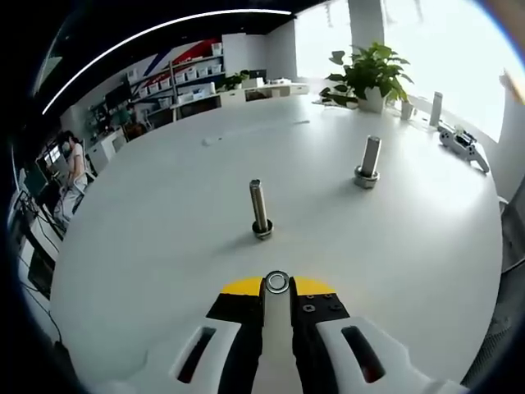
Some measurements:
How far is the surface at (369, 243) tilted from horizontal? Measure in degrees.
0°
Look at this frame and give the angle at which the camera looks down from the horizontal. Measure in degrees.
39°
